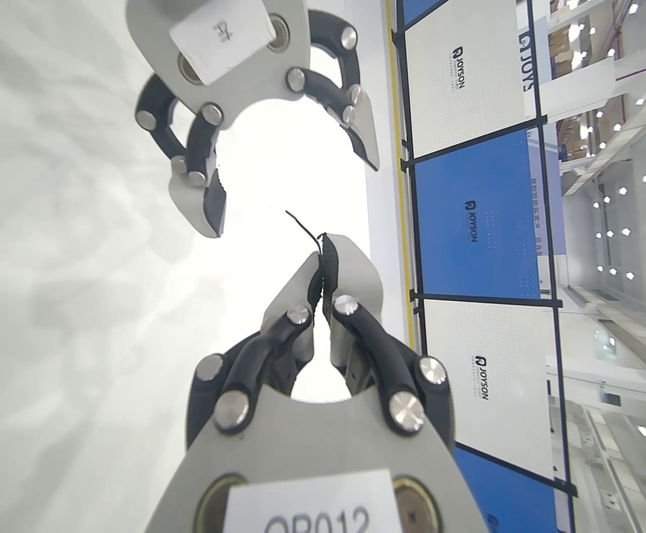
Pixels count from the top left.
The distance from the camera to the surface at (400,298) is 2.23 meters.
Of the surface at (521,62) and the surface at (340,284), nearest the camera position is the surface at (340,284).
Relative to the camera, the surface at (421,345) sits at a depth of 2.27 meters.
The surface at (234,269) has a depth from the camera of 0.30 meters.
